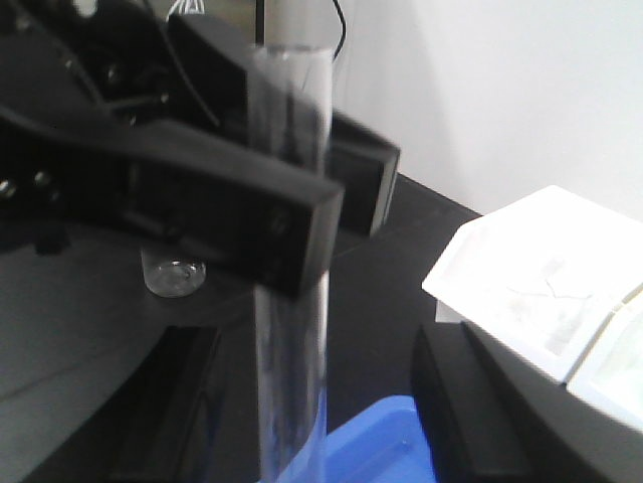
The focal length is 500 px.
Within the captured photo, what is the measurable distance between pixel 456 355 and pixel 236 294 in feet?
1.705

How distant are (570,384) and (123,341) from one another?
42.5cm

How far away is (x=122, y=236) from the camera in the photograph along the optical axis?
0.096 m

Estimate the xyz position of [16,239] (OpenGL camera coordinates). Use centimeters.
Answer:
(-6.9, -0.3, -11.5)

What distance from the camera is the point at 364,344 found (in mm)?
550

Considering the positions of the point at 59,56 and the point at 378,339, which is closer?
the point at 59,56

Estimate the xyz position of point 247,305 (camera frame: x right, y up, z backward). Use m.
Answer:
(-0.084, -0.093, -0.585)

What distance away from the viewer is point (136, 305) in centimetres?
56.5

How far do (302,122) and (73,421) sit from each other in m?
0.426

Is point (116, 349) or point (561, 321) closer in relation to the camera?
point (116, 349)

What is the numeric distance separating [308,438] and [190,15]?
136 mm

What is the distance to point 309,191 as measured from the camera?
0.083 meters

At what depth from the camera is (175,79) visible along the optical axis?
162 millimetres

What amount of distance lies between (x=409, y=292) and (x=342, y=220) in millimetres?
501

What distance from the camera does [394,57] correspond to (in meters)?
0.838

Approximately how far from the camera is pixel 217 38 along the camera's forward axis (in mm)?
165

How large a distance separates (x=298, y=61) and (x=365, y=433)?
0.353 metres

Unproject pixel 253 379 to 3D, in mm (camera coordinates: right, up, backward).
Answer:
(-64, -151, -490)

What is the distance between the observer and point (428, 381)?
0.102 m

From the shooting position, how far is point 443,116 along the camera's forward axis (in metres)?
0.787

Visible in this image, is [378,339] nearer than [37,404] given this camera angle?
No

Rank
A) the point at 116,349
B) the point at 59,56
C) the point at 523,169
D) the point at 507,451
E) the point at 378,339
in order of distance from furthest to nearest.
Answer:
the point at 523,169 > the point at 378,339 > the point at 116,349 > the point at 59,56 > the point at 507,451

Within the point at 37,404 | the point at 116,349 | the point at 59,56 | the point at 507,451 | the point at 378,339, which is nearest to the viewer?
the point at 507,451
